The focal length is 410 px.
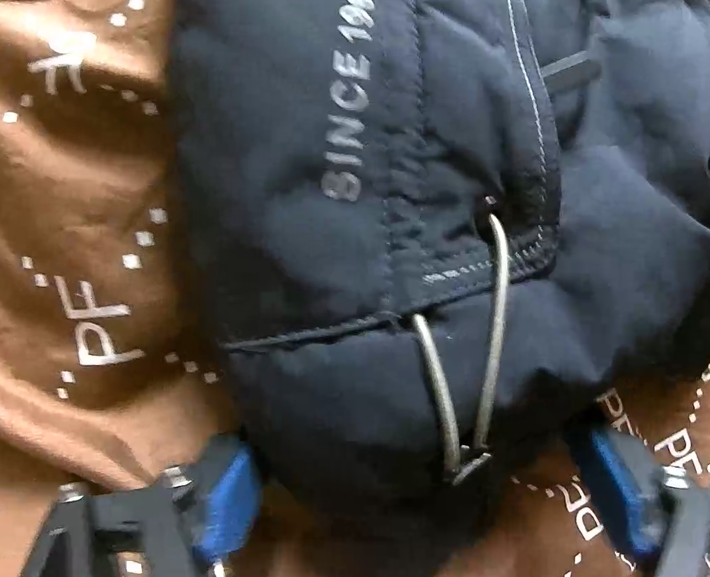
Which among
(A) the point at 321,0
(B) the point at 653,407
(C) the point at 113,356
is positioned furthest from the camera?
(B) the point at 653,407

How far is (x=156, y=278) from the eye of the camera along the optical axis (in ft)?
0.360

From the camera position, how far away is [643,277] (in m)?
0.074

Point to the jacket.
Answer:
(459, 153)

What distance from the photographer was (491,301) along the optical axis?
72 millimetres

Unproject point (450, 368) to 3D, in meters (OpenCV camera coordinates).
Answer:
(0.017, 0.014, 0.071)

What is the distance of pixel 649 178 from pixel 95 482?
17.2 cm

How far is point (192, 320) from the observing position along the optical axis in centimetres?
11.7

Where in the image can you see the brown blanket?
(41,206)

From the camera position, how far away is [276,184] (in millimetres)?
69

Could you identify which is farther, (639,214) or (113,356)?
(113,356)

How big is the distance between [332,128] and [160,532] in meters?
0.078

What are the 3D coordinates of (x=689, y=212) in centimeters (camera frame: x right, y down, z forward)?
(8.3, -1.9, 7.7)

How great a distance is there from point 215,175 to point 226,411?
7.6 cm

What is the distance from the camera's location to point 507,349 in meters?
0.072

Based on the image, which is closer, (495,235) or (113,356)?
(495,235)

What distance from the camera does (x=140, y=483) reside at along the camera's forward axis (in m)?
0.098

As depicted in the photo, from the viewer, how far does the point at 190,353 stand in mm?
120

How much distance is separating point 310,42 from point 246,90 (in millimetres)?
14
